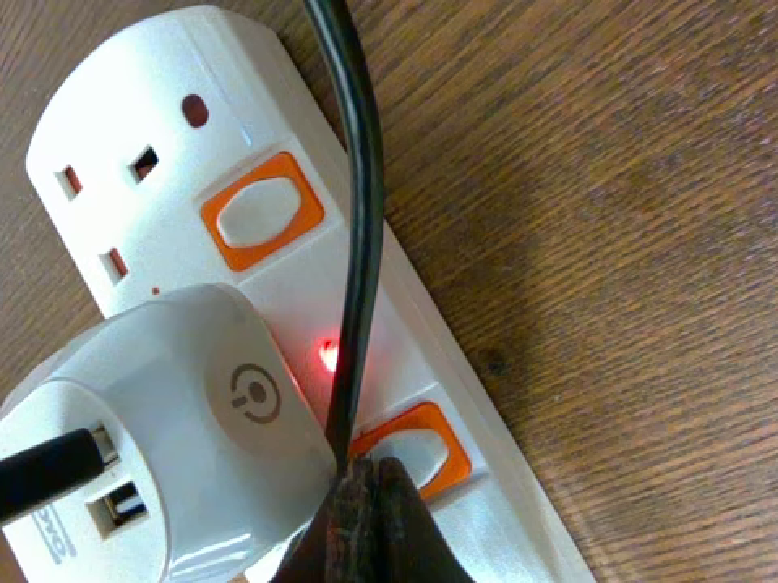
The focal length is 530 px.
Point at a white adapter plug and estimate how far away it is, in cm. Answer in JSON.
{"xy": [172, 378], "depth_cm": 8.0}
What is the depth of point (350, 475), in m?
0.08
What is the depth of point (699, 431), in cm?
9.8
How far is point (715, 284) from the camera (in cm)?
9.3
